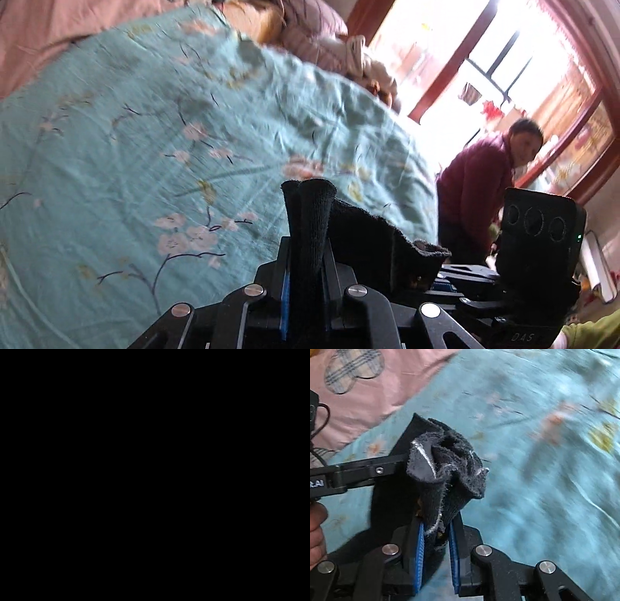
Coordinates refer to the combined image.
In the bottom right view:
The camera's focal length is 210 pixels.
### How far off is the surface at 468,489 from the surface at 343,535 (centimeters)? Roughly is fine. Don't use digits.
forty-two centimetres

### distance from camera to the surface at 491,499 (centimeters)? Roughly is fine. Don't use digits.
twenty centimetres

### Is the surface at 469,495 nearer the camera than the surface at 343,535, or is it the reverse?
the surface at 469,495

